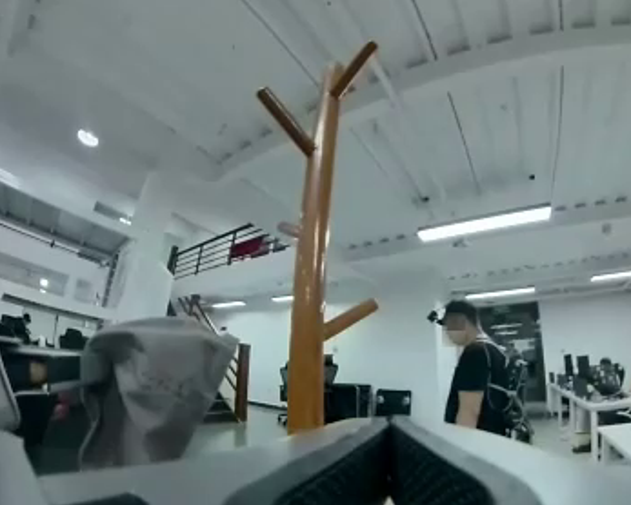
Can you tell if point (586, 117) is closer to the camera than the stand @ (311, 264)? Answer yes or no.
No

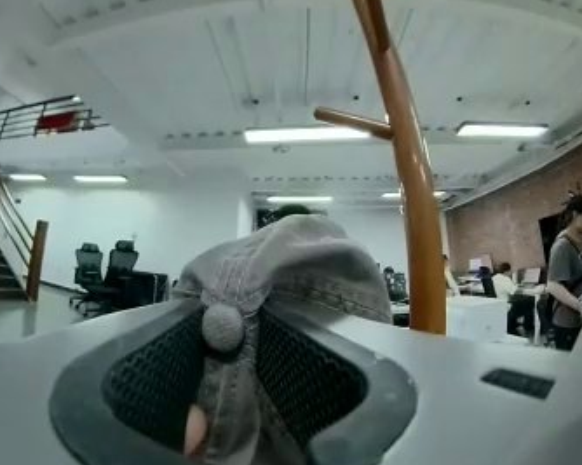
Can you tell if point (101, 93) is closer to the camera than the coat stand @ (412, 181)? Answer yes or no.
No

